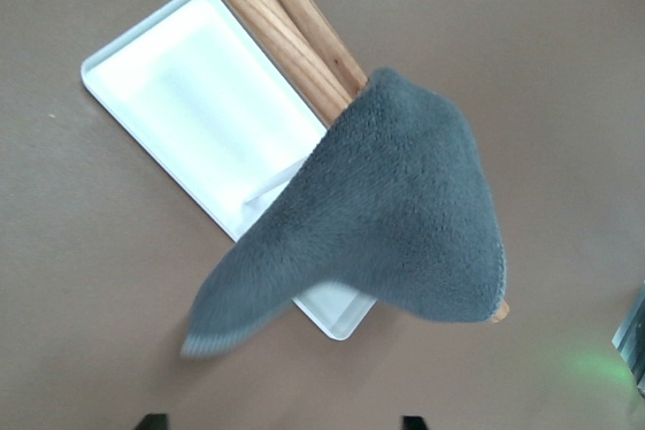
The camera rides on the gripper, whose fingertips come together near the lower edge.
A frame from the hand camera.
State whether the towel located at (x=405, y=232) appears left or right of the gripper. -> right
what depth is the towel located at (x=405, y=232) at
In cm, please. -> 19.9
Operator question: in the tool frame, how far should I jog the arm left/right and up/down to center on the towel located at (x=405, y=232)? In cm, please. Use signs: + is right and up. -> 5.0, 7.1
